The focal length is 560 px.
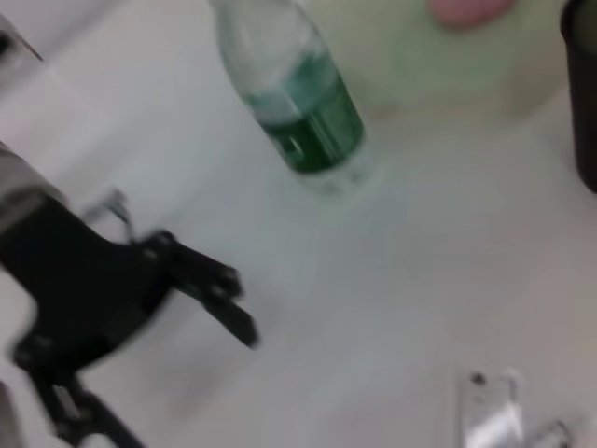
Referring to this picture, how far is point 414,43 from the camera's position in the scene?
17.21 inches

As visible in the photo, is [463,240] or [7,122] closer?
[463,240]

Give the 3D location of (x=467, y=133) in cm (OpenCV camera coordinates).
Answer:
(10.9, -6.1, 37.8)

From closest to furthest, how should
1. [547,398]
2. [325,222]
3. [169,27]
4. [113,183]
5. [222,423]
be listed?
[547,398] < [222,423] < [325,222] < [113,183] < [169,27]

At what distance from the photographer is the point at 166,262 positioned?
0.933 feet

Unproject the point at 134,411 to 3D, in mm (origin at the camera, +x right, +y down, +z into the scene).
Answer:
(-106, 116, 357)

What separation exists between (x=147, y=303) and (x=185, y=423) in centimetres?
10.2

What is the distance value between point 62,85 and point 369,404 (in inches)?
22.09

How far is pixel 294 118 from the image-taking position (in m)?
0.337

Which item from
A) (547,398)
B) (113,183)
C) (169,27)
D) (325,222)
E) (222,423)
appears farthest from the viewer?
(169,27)

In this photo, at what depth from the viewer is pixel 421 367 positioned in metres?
0.298

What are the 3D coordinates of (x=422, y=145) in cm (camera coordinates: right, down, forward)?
(8.1, -5.5, 38.8)

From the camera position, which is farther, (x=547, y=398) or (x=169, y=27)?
(x=169, y=27)

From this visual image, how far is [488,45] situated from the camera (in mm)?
408

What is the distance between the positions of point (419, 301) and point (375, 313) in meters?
0.026

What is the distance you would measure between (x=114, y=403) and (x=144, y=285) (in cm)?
13.7

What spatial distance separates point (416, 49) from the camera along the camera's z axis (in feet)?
1.423

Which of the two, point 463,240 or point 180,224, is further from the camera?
point 180,224

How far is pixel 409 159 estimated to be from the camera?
1.265 ft

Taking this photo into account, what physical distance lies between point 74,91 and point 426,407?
55.2 centimetres

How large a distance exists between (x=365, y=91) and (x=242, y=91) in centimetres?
14.0

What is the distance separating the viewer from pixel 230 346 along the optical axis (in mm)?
355

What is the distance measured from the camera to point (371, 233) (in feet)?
1.187
